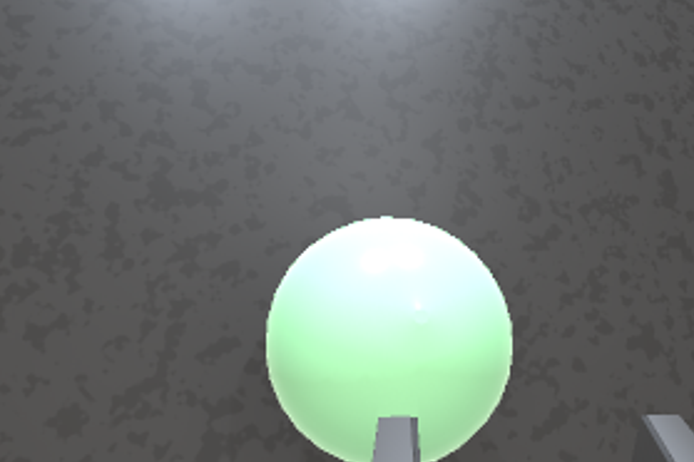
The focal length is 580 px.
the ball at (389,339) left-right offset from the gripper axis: 2.4 centimetres to the left
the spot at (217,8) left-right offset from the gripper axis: 8.8 centimetres to the left
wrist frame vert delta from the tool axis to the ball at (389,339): 0.3 centimetres up
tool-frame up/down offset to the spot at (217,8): 6.5 centimetres up
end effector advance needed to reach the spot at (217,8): 16.0 centimetres
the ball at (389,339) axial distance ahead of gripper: 2.9 centimetres
